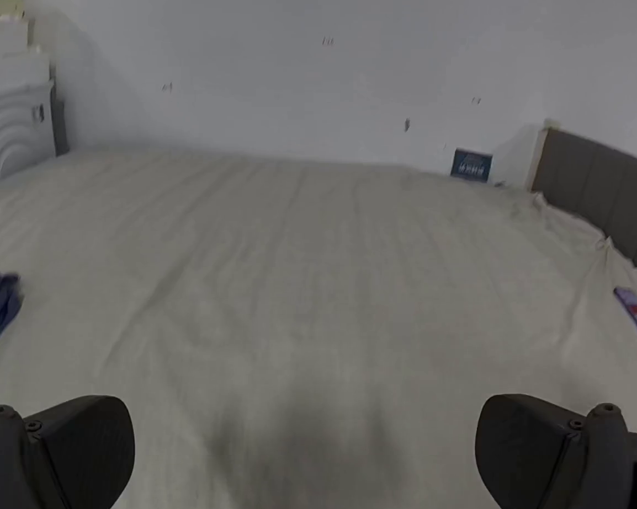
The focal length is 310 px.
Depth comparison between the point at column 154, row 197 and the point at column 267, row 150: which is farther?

the point at column 267, row 150

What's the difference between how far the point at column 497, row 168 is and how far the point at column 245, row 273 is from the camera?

around 726 mm

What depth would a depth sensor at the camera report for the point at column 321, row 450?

around 241 mm

